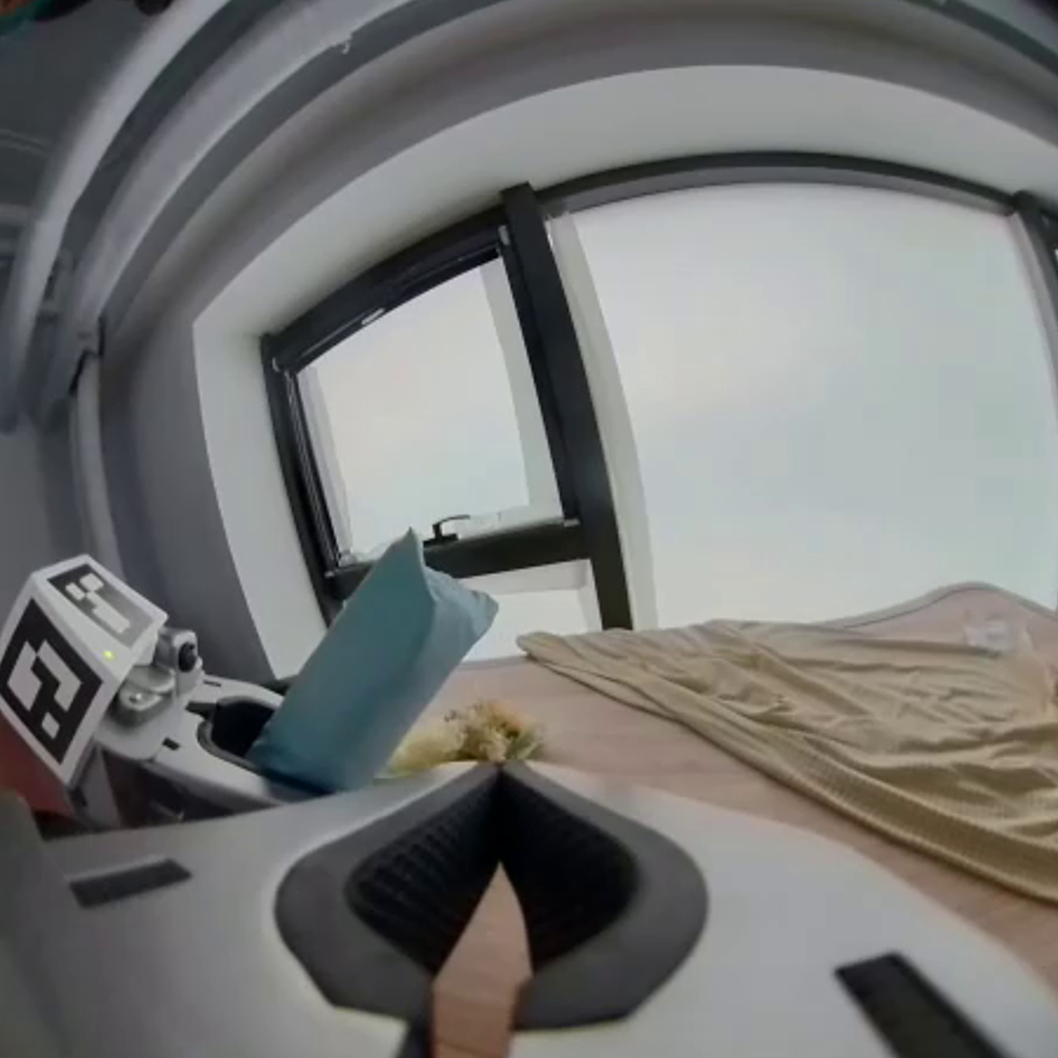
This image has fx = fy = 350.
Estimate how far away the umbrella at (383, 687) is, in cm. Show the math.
Physical span: about 5.5 cm
Opposite edges: (323, 642), (419, 714)
Span in the image = sqrt((419 - 323)^2 + (714 - 642)^2) = 120 px
Distance = focal length * physical span / span in the image = 350 * 5.5 / 120 = 16.0 cm
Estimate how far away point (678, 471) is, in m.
0.785
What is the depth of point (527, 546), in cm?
90.9
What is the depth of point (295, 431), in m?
1.029
